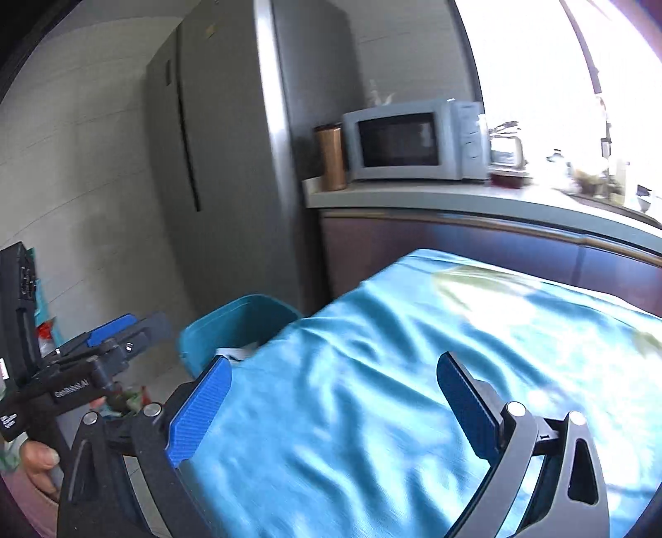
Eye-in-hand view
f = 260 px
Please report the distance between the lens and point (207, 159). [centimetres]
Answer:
73.8 cm
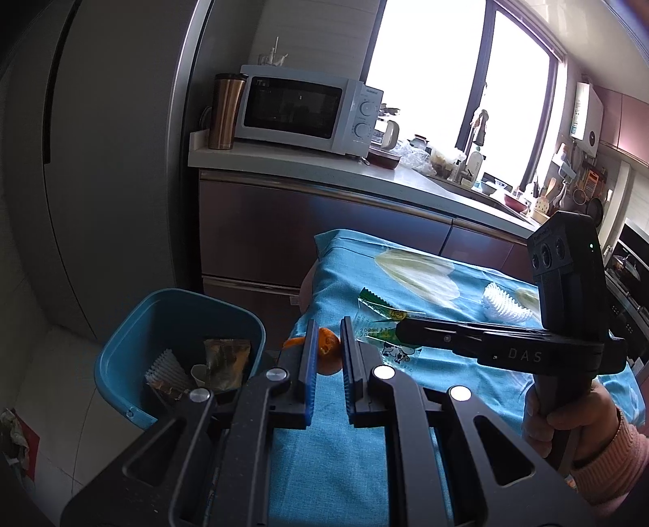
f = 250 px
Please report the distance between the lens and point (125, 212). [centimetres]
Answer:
45.1 cm
